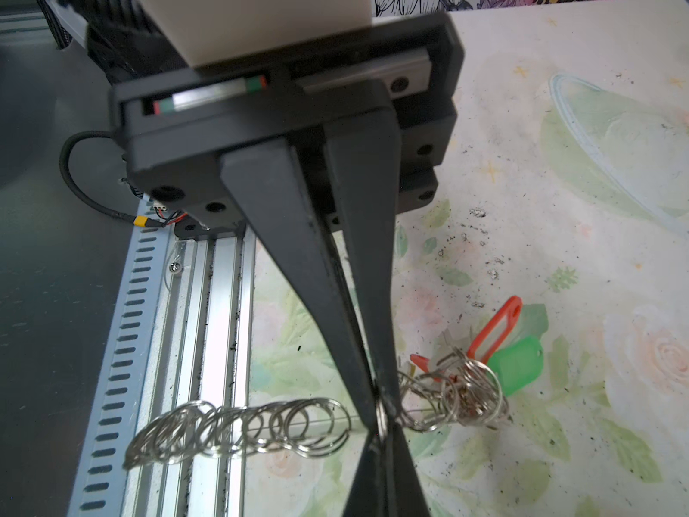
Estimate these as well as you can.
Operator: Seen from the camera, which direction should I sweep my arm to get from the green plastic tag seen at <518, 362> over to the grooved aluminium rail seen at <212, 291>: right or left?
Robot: left
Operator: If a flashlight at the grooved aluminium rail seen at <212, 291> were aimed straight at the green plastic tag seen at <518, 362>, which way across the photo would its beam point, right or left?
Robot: right
